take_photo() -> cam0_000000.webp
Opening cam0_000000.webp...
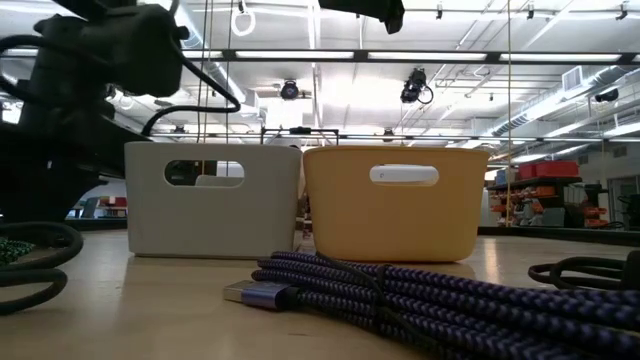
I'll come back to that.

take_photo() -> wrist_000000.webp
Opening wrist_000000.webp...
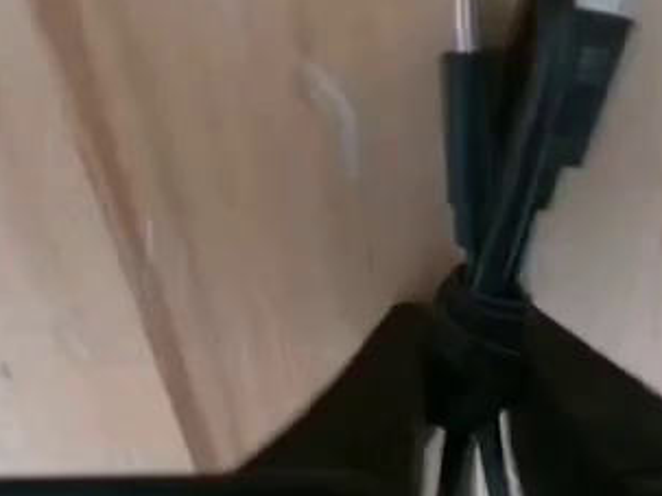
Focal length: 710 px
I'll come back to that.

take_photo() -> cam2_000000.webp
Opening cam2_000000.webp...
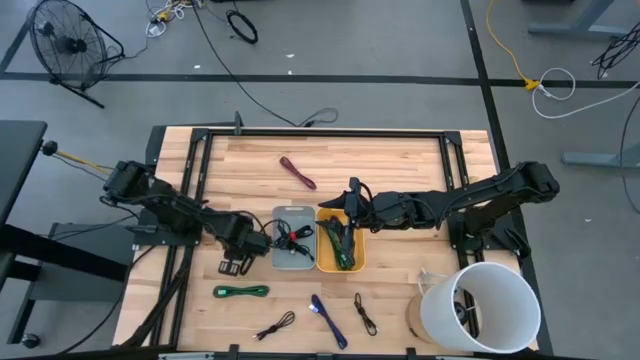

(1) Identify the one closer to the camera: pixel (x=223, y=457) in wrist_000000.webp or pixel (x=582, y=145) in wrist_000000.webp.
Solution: Pixel (x=582, y=145) in wrist_000000.webp
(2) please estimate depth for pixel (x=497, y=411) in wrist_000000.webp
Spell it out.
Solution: Ninety-one millimetres
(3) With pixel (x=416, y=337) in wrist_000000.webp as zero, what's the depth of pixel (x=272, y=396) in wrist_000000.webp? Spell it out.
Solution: Twenty-four millimetres
